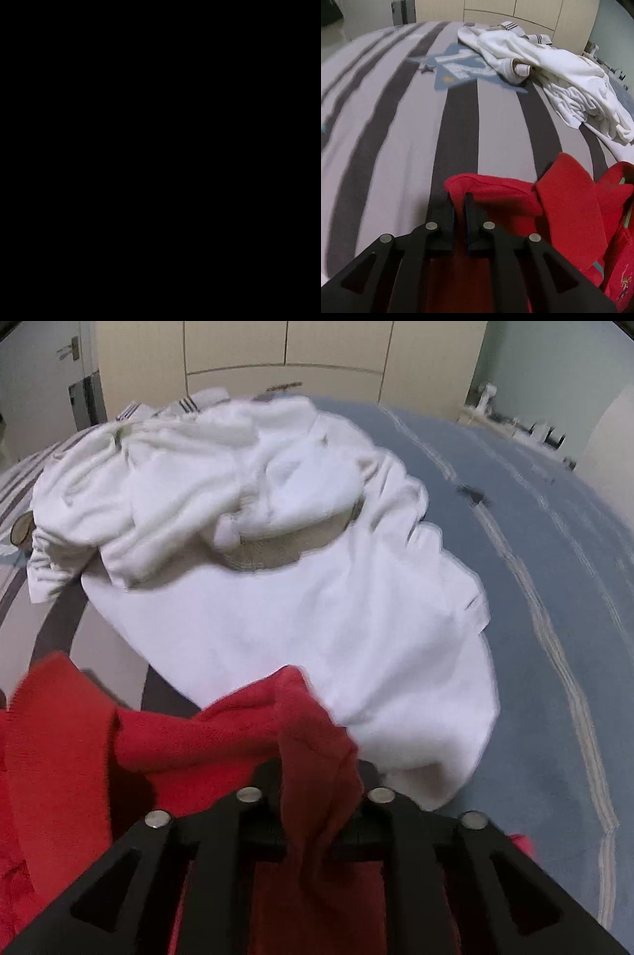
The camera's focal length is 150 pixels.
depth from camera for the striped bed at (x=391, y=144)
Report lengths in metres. 0.128 meters
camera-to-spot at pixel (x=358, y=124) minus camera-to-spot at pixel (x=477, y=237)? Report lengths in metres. 0.062 meters
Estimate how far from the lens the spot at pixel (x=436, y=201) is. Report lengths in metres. 0.111 meters
